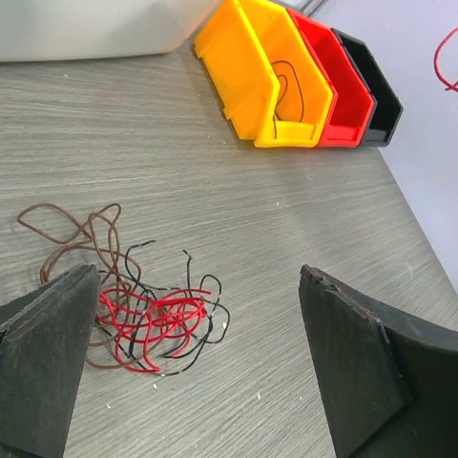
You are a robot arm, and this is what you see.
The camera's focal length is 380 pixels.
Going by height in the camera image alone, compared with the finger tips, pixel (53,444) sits lower.
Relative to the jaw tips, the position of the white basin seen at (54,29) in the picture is higher.
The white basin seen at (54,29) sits 9 inches from the gripper's fingertips.
